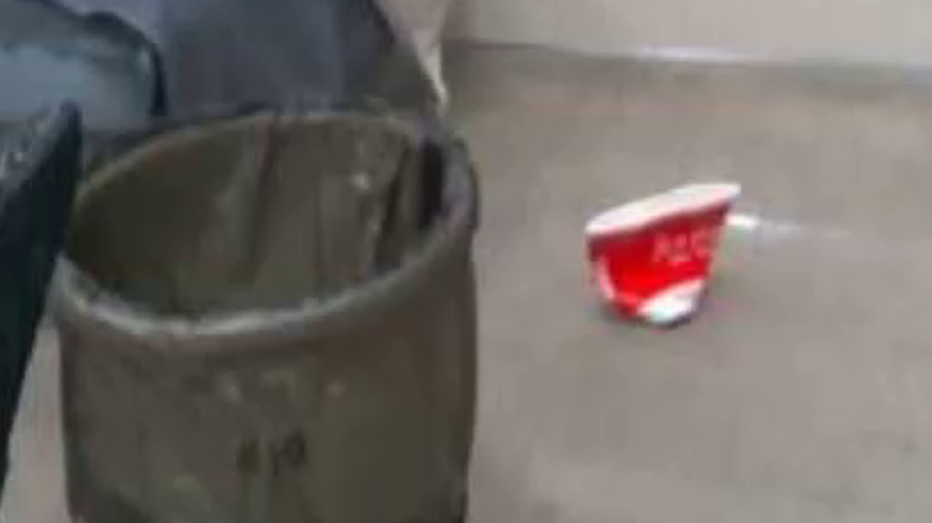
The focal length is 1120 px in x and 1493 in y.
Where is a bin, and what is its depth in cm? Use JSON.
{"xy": [273, 430], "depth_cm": 55.1}
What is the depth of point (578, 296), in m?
1.08
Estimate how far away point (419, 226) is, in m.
0.70
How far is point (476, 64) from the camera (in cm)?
160.1
